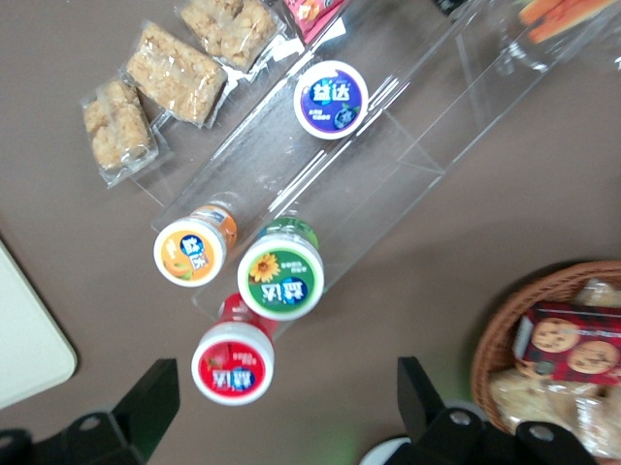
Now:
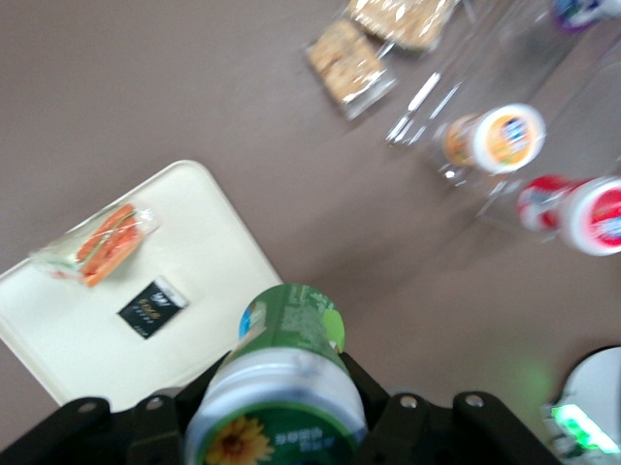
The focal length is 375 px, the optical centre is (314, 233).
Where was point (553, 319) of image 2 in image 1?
[348, 402]
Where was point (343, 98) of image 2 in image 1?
[102, 165]
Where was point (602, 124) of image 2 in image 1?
[401, 217]
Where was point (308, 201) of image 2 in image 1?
[92, 256]
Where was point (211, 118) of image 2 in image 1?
out of view
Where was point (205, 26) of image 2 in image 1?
out of view
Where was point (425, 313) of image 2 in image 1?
hidden
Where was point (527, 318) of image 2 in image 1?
[321, 398]
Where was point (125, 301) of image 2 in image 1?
out of view
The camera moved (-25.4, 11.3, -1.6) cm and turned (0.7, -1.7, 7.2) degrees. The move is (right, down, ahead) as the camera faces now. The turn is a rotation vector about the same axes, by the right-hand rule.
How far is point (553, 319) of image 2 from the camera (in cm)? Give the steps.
Match in image 1: (348, 402)
Lens distortion: small
Without the rotation = (348, 402) rotated by (-0.7, 1.7, -7.2) degrees = (381, 402)
Parallax in x = 381 - 553 = -172 px
Pixels from centre = 381 - 314 = 67 px
Depth = (focal length × move right - pixels from centre × move ahead) / parallax = (375 × (-25.4) - 67 × (-1.6)) / (-172) = (-9525 - (-107.2)) / (-172) = -9417.8 / (-172) = 54.8 cm
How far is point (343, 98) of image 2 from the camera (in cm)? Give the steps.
Match in image 1: (102, 165)
Lens distortion: small
Without the rotation = (102, 165) rotated by (-0.7, 1.7, -7.2) degrees = (110, 197)
Parallax in x = 110 - 343 = -233 px
Pixels from centre = 110 - 314 = -204 px
Depth = (focal length × move right - pixels from centre × move ahead) / parallax = (375 × (-25.4) - (-204) × (-1.6)) / (-233) = (-9525 - 326.4) / (-233) = -9851.4 / (-233) = 42.3 cm
